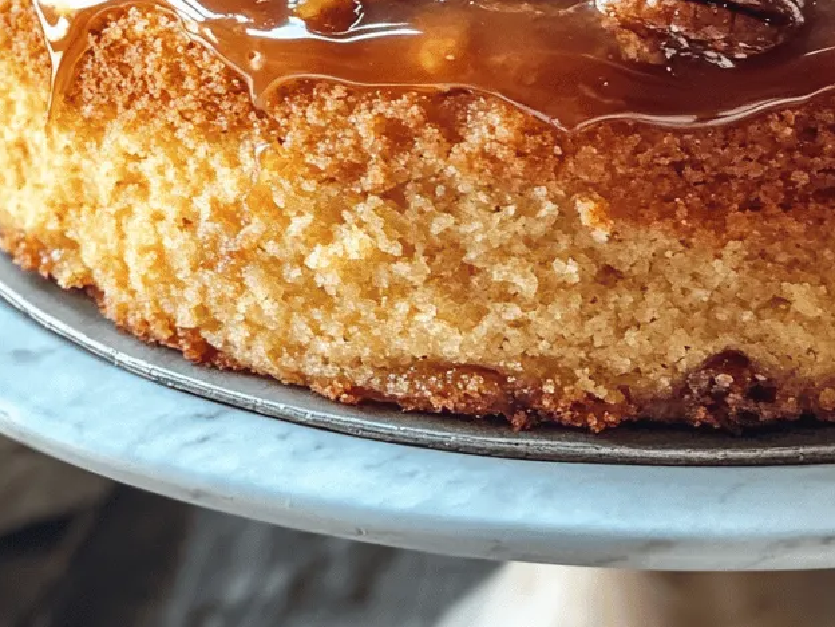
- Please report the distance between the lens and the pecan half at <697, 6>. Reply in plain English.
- The distance from the camera to the pecan half at <697, 6> is 462mm.
